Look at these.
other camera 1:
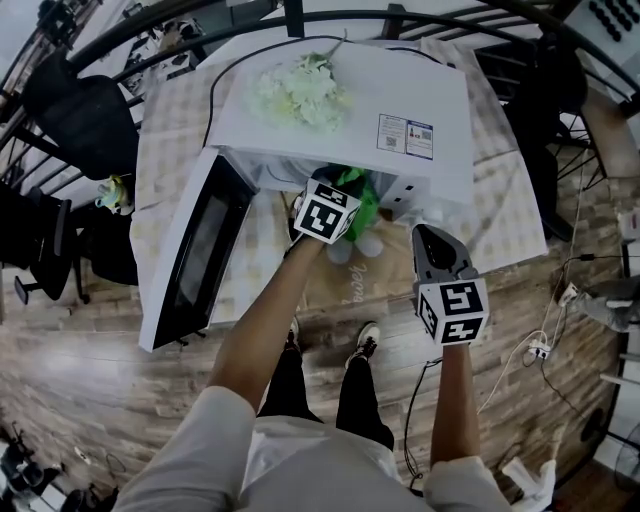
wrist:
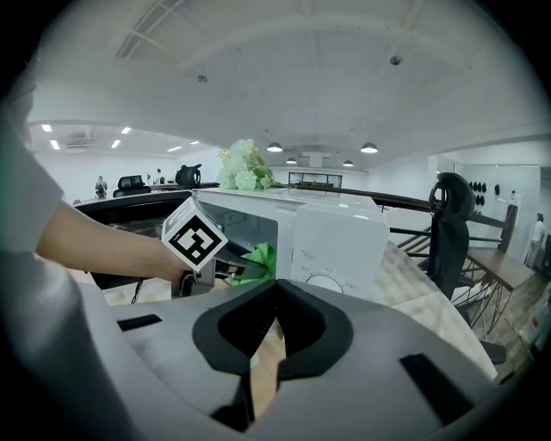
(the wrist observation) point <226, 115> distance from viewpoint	283.7 centimeters.
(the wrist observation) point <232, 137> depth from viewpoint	393.4 centimeters.
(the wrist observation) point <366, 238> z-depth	8.9 centimeters.
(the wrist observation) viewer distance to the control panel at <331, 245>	10.7 centimeters.
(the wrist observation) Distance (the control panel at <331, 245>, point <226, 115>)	408.2 centimeters.
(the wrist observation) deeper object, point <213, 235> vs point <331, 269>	Point <213, 235>.
